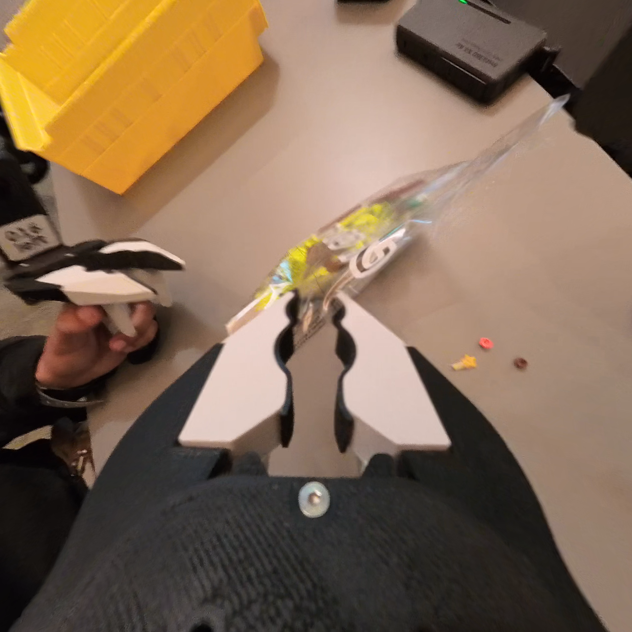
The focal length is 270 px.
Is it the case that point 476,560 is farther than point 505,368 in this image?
No

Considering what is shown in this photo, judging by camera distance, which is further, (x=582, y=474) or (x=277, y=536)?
(x=582, y=474)

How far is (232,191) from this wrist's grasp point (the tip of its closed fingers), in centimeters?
23.5

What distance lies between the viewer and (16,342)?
300 mm

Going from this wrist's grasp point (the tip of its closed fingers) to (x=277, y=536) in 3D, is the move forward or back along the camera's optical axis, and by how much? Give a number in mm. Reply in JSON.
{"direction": "back", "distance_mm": 108}

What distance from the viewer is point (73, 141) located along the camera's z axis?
29.0cm

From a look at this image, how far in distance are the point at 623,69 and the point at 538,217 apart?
169 mm

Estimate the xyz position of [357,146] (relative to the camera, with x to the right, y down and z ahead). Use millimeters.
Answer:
(44, -179, 280)

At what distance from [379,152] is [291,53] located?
19.4cm

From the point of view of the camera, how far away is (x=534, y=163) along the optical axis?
228 millimetres

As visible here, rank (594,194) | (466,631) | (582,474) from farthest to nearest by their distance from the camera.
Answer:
(594,194), (582,474), (466,631)

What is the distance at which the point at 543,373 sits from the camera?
0.654 feet

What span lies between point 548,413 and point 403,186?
8.55 inches

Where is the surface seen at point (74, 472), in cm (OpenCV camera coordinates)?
(-33.1, 21.5, 36.3)

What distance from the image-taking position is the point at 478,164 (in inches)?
9.41

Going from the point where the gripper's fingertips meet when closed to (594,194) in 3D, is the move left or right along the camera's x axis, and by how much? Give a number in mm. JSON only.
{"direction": "right", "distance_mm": 221}

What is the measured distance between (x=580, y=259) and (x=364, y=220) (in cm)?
18.1

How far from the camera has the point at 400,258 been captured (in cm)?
24.6

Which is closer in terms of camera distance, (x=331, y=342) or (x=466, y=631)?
(x=466, y=631)

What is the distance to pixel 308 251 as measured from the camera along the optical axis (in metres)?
0.153

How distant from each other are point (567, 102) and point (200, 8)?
0.356m

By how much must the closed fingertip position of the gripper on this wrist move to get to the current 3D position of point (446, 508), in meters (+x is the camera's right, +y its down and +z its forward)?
(0.024, 0.050, -0.104)

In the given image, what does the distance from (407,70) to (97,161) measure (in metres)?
0.368

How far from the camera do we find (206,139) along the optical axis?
0.345m

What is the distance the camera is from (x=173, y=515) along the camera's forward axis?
0.156 feet

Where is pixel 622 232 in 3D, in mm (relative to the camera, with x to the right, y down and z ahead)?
(232, -63, 201)

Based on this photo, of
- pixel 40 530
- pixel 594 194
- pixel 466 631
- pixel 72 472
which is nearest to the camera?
pixel 466 631
